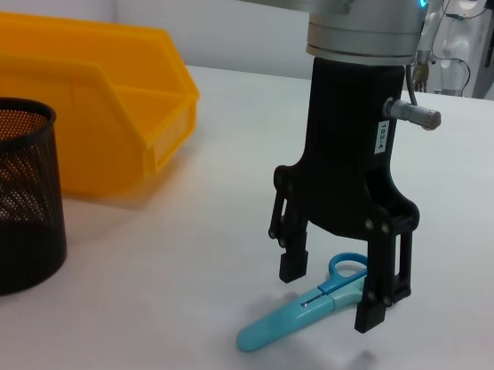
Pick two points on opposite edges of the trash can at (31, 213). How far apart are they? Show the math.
True span ≈ 12.1 cm
Endpoints: (31, 101), (31, 286)
Span in the image = 286 − 101 = 185 px
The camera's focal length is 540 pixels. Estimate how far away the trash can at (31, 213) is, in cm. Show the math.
Distance from the camera = focal length × true span ÷ span in the image = 540 × 12.1 ÷ 185 = 35.3 cm
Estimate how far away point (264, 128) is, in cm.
64.4
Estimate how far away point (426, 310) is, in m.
0.361
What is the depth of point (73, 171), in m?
0.448
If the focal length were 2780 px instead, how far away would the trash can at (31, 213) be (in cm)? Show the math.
Distance from the camera = focal length × true span ÷ span in the image = 2780 × 12.1 ÷ 185 = 181.8 cm
